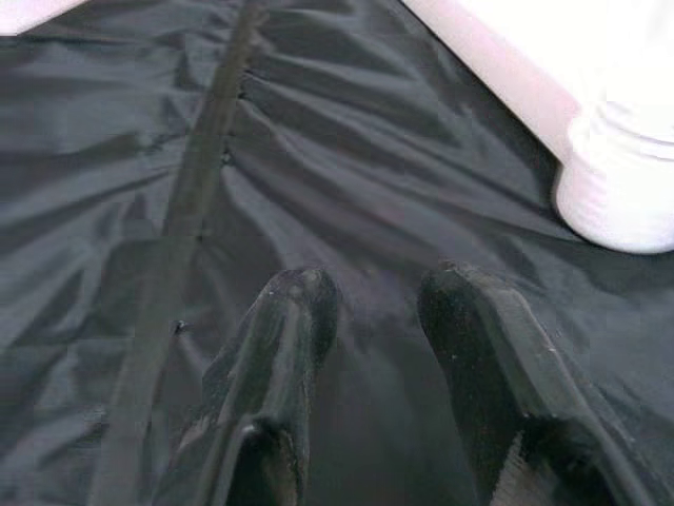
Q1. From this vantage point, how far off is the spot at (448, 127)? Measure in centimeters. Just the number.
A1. 22.8

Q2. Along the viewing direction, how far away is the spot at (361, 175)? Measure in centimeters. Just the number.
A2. 21.3

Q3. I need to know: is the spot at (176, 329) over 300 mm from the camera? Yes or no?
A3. no

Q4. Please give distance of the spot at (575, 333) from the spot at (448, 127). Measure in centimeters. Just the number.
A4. 12.5

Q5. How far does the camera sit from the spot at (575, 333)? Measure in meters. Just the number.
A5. 0.149

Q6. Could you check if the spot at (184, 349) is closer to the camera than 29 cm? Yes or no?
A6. yes

